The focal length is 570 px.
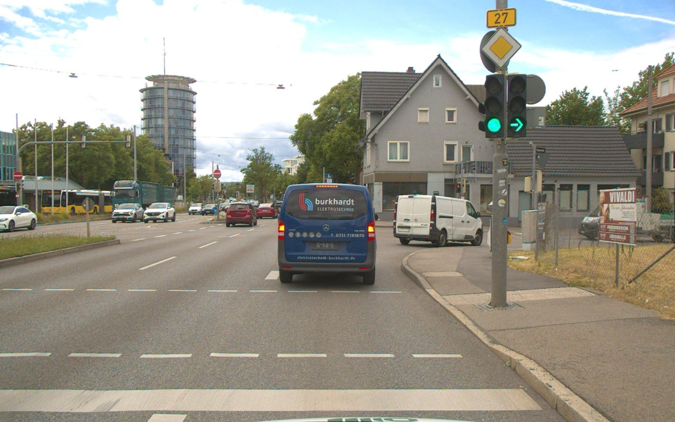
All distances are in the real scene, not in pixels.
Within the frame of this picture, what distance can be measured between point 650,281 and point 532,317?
3.54 meters

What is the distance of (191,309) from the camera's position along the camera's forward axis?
827cm

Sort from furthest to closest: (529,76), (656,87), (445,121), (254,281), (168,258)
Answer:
1. (656,87)
2. (445,121)
3. (168,258)
4. (254,281)
5. (529,76)

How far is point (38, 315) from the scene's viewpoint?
7759mm

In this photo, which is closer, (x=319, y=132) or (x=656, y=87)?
(x=656, y=87)

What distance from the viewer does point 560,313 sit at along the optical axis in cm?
759

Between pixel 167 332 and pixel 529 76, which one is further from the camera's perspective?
pixel 529 76

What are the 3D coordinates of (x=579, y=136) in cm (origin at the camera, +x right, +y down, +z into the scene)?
(1779, -508, 4266)

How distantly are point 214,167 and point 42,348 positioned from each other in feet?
129

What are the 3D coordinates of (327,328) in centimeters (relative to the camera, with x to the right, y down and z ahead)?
(-19, 146, 718)

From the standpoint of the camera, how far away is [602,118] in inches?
2048

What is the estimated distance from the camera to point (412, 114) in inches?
1718

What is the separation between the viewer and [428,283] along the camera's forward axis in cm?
1078

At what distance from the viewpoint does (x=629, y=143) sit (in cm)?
4647

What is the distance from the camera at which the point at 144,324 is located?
7290mm

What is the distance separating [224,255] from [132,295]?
24.4 ft

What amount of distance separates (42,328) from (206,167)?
126 ft

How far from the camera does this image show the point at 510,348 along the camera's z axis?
19.8 feet

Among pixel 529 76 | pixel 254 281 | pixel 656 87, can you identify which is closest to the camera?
pixel 529 76

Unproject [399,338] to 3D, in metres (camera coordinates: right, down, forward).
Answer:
(0.67, 1.48, 6.73)

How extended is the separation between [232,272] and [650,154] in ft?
120

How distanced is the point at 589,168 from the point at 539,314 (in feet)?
119

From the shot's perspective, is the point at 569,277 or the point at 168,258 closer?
the point at 569,277
